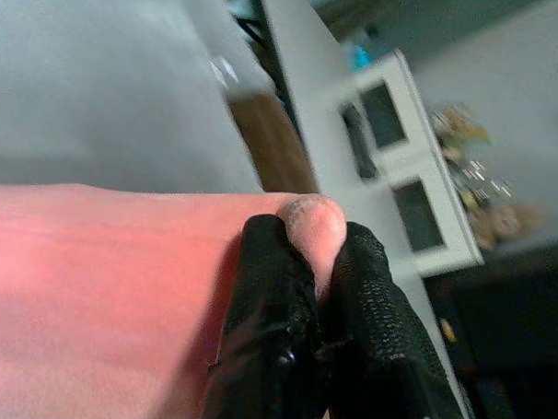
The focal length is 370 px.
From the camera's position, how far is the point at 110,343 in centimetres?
8.8

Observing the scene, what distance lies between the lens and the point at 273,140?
0.53 meters

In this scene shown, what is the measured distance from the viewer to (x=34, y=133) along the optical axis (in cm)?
23.3

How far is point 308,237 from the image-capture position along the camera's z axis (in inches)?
2.83

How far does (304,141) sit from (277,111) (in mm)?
91

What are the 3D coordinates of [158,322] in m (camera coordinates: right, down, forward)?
(-0.028, 0.026, 0.087)

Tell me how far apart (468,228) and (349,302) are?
3.697ft

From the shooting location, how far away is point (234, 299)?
0.212 feet

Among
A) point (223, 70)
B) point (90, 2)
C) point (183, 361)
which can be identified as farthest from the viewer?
point (223, 70)

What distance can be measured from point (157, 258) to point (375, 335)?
0.06 m

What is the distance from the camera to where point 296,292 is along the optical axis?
6.1 cm

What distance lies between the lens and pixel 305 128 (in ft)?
2.12

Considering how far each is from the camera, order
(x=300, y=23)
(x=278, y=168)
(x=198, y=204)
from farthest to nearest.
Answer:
(x=300, y=23) → (x=278, y=168) → (x=198, y=204)

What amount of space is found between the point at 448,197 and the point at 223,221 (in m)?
1.12

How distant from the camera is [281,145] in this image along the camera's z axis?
1.741ft

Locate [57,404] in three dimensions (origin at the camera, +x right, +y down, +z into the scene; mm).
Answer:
(-49, 43, 83)

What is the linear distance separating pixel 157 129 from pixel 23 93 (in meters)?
0.08

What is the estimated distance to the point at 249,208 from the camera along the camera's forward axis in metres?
0.10

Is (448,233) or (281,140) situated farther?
(448,233)

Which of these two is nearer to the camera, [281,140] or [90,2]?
[90,2]

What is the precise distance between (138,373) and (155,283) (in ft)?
0.07

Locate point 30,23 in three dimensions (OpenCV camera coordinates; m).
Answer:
(-0.151, -0.114, 0.225)

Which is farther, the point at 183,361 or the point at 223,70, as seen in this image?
the point at 223,70
